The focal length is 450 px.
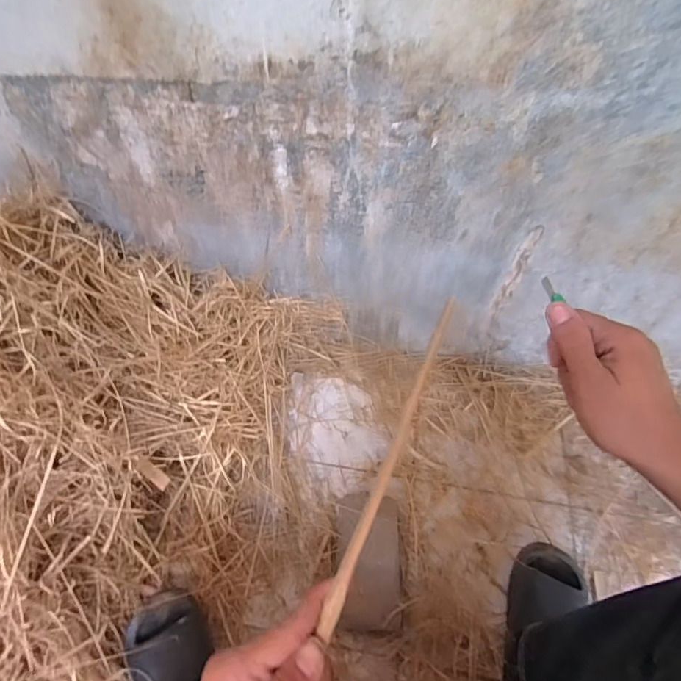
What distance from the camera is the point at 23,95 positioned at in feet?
2.280

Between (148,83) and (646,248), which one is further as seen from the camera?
(646,248)

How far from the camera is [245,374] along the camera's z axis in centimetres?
90.8

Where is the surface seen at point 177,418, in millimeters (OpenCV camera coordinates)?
(-294, 140, 800)

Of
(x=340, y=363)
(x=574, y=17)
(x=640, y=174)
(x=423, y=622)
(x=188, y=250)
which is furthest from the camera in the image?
(x=340, y=363)

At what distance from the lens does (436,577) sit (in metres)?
0.763

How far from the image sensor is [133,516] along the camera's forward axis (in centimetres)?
71.3

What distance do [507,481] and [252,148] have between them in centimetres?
76.3

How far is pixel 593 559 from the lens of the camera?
806 millimetres

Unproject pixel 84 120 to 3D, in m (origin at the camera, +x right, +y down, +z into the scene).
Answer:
(-0.411, -0.354, 0.717)

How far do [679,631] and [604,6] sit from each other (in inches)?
24.14

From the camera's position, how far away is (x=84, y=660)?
0.604m

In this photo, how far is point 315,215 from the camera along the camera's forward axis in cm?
79.1

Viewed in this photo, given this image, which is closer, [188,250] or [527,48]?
[527,48]

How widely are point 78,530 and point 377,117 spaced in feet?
2.485

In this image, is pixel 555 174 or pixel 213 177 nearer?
pixel 555 174

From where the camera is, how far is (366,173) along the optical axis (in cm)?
70.8

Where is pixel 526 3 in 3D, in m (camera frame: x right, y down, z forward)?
(0.207, -0.376, 0.507)

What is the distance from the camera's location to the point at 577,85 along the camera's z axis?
56.3 centimetres

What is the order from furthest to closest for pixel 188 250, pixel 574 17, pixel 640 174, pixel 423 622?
pixel 188 250, pixel 423 622, pixel 640 174, pixel 574 17

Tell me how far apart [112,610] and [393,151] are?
0.821 metres

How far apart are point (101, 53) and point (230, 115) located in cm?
18.8

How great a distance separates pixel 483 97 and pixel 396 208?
0.211m
